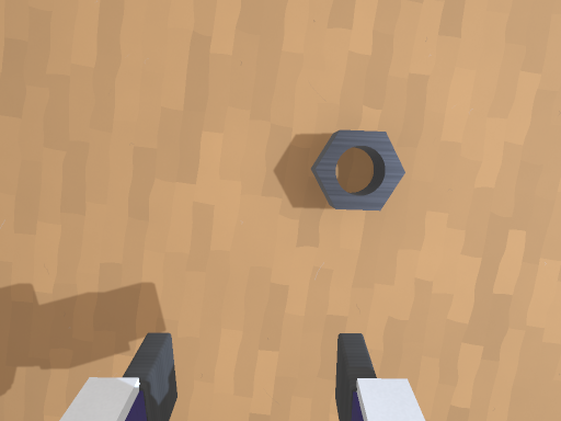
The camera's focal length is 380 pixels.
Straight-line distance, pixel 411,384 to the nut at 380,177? The actual distance between pixel 411,384 and the nut at 380,177 is close to 12.4 cm.
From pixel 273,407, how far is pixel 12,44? The distance separating pixel 273,407 and pixel 12,44 is roughly 23.9 cm.
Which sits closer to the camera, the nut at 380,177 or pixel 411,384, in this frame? Comparing the nut at 380,177 with pixel 411,384, the nearer to the camera is the nut at 380,177.
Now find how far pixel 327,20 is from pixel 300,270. The distance of pixel 300,270 from pixel 327,20 is about 13.2 cm.
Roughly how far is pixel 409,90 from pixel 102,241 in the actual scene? The distance from pixel 409,90 to pixel 102,241 is 18.3 cm.
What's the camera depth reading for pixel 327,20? The estimated depth of pixel 327,20 from the camera is 19.7 cm.
